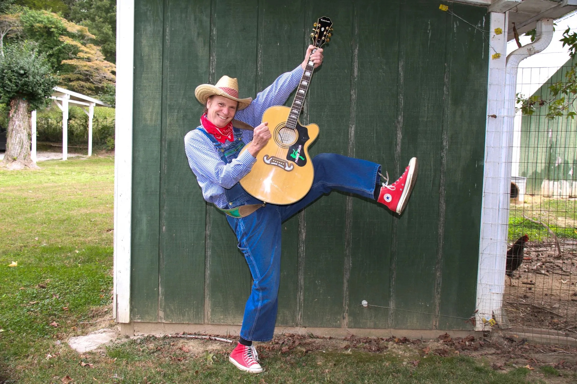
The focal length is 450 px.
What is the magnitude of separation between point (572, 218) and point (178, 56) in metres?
8.07

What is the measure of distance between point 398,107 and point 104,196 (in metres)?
7.88

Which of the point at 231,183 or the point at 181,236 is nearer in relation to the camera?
the point at 231,183

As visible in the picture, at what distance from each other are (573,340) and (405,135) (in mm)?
1948

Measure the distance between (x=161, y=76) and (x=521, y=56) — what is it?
8.64 feet

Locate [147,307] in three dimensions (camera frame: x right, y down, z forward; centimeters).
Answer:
(-108, 88, 343)

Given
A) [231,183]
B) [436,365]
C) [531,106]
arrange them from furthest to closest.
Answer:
[531,106] > [436,365] > [231,183]

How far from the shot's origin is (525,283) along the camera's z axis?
4.59 m

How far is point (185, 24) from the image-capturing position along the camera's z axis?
10.8ft

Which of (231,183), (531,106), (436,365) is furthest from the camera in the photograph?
(531,106)

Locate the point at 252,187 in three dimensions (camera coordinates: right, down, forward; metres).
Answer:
(-0.22, -0.03, 2.68)

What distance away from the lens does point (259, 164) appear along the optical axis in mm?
2707

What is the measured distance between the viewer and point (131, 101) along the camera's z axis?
327 cm

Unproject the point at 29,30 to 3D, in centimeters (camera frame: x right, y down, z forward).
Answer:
(-1394, -870, 2423)

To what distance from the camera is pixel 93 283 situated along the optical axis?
172 inches

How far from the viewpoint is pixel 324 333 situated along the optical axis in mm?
3457

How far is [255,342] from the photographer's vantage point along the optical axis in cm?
333

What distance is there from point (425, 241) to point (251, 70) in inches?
72.4

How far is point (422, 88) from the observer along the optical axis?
3359 mm

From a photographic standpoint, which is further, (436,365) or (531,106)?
(531,106)

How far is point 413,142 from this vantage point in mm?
3385

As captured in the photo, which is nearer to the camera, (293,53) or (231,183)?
(231,183)

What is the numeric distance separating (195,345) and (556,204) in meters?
7.94
